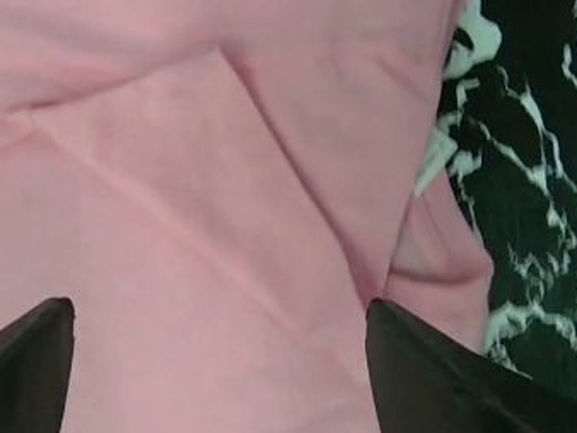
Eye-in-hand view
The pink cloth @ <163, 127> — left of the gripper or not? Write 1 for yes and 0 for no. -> 1
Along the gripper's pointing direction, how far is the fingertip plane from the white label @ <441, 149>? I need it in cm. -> 15.1 cm
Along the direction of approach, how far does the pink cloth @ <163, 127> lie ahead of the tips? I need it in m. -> 0.178 m
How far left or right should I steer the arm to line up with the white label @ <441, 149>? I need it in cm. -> Right 10.5 cm
